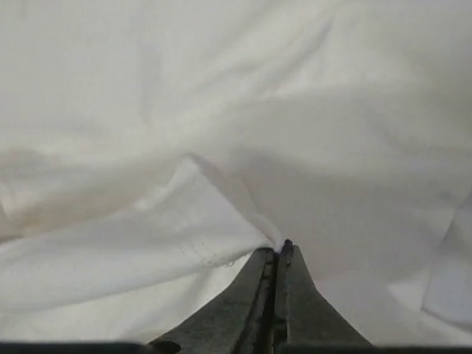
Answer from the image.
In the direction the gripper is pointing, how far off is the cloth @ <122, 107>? It's 88mm.
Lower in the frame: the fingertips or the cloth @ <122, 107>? The fingertips are lower in the frame.
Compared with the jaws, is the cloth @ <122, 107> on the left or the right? The cloth @ <122, 107>? left.
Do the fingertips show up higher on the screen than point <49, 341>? Yes.
